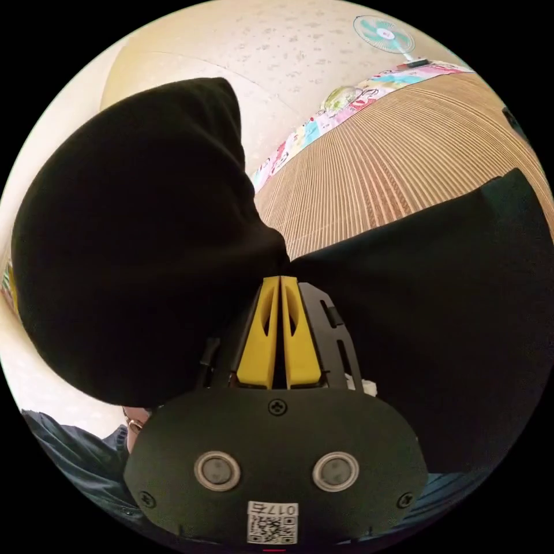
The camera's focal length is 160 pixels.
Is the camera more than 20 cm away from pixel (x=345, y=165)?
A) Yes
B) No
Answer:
A
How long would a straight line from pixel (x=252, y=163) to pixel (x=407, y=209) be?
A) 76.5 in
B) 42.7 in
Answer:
A
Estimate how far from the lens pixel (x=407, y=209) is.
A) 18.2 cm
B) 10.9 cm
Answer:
A
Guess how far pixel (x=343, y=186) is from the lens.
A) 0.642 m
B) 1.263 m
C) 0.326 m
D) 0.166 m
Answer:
C
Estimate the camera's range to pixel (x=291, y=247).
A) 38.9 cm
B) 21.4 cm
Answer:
A
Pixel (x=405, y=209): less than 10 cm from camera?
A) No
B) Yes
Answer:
A
